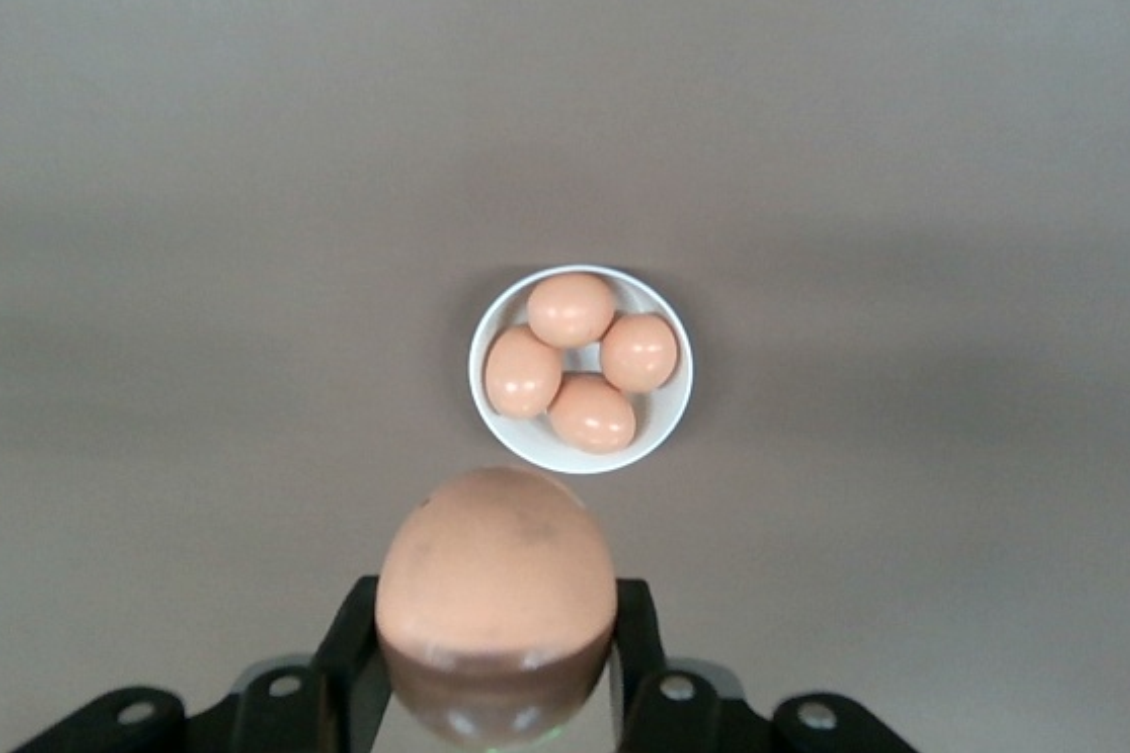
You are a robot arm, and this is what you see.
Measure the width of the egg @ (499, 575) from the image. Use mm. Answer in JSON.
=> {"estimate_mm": 43}
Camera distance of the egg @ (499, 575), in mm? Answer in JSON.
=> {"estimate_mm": 137}
